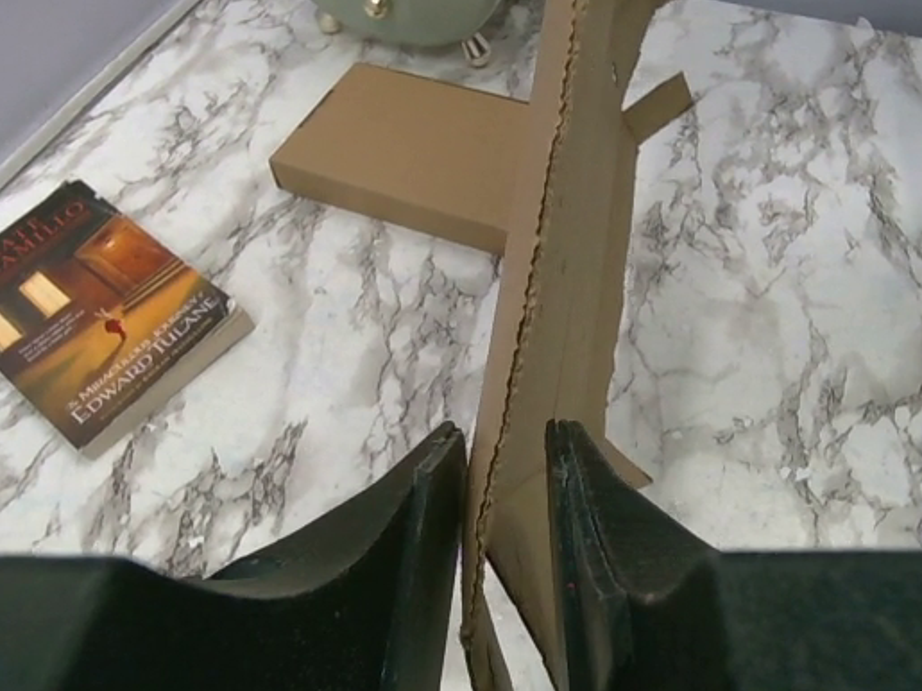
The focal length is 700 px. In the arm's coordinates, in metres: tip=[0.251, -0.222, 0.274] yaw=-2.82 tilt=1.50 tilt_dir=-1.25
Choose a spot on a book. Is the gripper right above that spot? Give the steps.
Book: at (81, 308)
Going straight down, the gripper lands at: (506, 436)
Offset right in the picture ≈ -0.303 m
Offset up in the picture ≈ 0.225 m
Picture right, in the arm's axes = (cos(yaw), sin(yaw)) = (cos(-2.82), sin(-2.82)) = (-0.949, -0.316)
Picture up, in the arm's axes = (-sin(yaw), cos(yaw)) = (0.316, -0.949)
Move = offset right · picture right + offset up · picture up = -0.303 · (-0.949, -0.316) + 0.225 · (0.316, -0.949) = (0.359, -0.118) m
Target = tip + move = (0.251, -0.222) + (0.359, -0.118) = (0.610, -0.340) m
Distance to move = √(0.359² + (-0.118)²) = 0.378 m
Lined up (within 0.02 m)? 0.378 ≥ 0.02, so no
